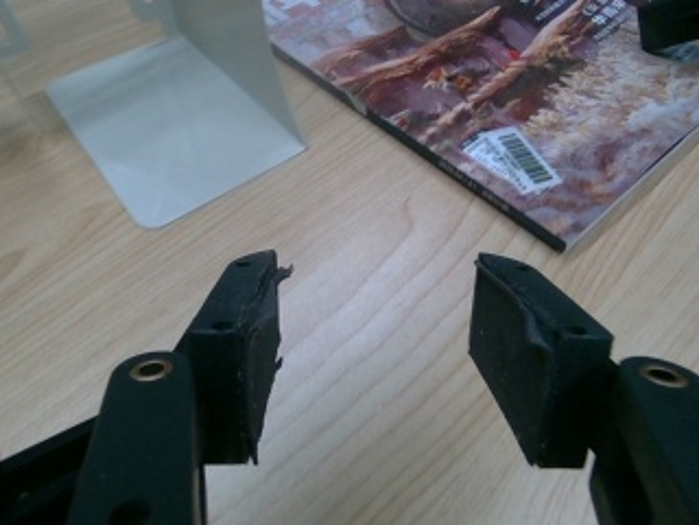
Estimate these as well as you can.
Along the camera's viewing axis, the spot at (129, 276) is 7 in out.
The spot at (188, 316) sits 7 in from the camera.
Relative to the camera, the spot at (5, 119) sits at a depth of 9 in.
The distance from the camera to the spot at (435, 473) is 6 in.
Depth-wise, of the spot at (29, 331) and the spot at (549, 362), the nearer is the spot at (549, 362).
The spot at (147, 187) is at a depth of 8 in.
The distance from the spot at (147, 187) to the spot at (5, 119) is 4 in.
